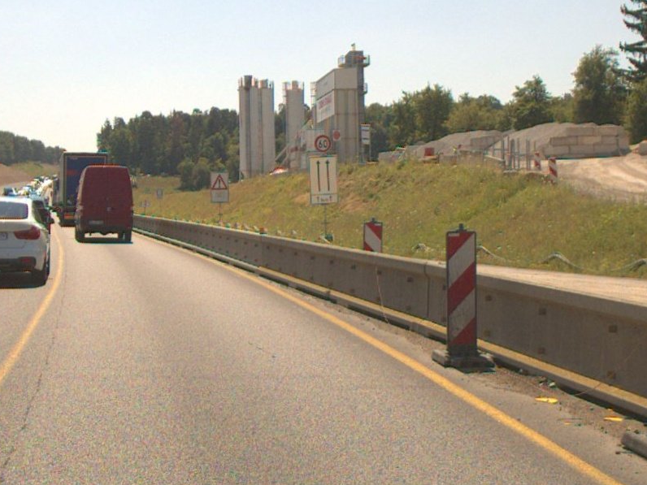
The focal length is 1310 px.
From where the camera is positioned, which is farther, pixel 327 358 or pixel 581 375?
pixel 327 358

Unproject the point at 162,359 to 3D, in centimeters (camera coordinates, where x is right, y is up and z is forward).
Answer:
(-154, -107, 1257)

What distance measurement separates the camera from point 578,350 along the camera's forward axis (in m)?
11.1

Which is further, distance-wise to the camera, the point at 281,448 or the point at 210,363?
the point at 210,363

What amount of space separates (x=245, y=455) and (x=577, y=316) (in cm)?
411

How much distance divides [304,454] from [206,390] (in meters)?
2.75

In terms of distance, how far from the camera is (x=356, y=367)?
1210 centimetres

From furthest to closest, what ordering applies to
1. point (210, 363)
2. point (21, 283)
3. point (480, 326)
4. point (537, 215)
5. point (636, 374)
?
point (537, 215), point (21, 283), point (480, 326), point (210, 363), point (636, 374)

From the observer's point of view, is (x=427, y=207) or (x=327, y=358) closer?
(x=327, y=358)

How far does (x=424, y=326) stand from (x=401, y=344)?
132cm

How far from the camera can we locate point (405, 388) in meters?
10.8

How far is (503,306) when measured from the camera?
1289cm

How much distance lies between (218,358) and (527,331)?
2925 mm

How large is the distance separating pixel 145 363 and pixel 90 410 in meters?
2.78

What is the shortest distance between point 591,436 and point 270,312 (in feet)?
31.0

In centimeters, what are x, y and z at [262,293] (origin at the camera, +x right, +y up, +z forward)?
(-98, -78, 2100)

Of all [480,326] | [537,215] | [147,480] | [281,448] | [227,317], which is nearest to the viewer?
[147,480]

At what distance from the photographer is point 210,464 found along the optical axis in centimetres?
759

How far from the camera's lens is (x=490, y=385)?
11.1m

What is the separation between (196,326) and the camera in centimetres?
1582

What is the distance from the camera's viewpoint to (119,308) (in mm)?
18151

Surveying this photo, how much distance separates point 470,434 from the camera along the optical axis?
28.9ft

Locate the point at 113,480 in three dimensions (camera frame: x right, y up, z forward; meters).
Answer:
(-1.14, -1.24, 7.12)
